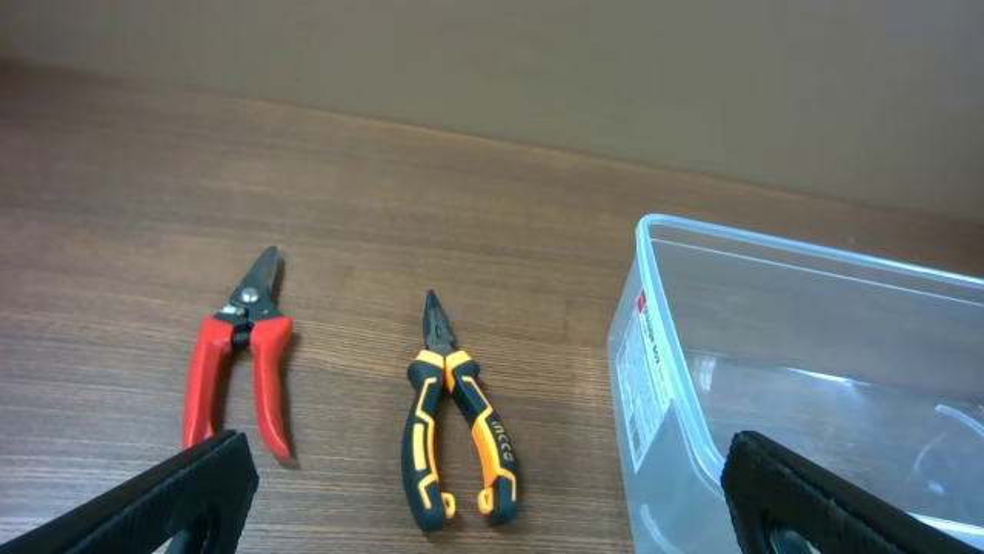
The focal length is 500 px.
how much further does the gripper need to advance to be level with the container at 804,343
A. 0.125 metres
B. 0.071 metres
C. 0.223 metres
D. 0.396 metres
C
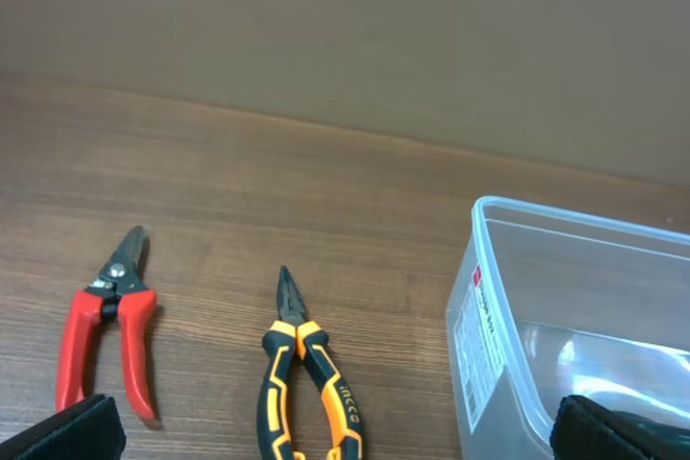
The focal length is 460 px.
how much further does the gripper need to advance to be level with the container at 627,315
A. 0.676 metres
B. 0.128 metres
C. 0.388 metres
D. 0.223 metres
D
